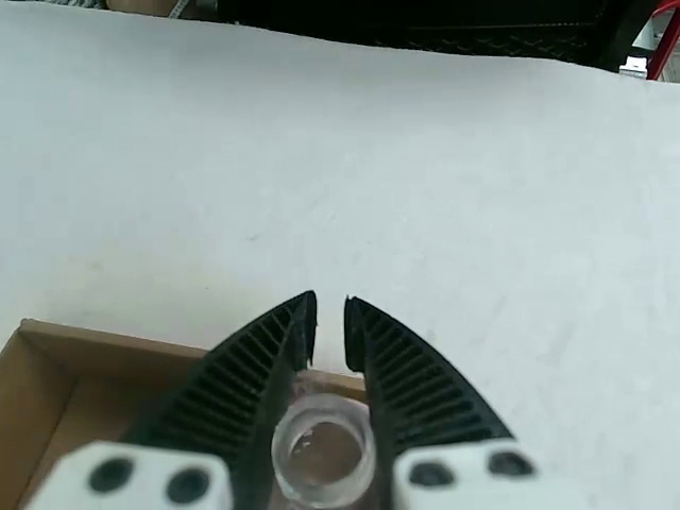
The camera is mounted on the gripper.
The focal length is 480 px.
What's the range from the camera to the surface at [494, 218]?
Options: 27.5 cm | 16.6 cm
27.5 cm
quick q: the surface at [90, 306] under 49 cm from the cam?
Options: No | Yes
Yes
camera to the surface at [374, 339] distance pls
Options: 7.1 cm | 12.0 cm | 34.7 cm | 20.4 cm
12.0 cm
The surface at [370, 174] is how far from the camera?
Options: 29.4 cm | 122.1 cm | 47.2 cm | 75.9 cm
29.4 cm
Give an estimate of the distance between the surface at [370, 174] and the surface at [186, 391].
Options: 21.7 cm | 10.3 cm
21.7 cm
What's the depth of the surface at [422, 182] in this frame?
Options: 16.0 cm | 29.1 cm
29.1 cm
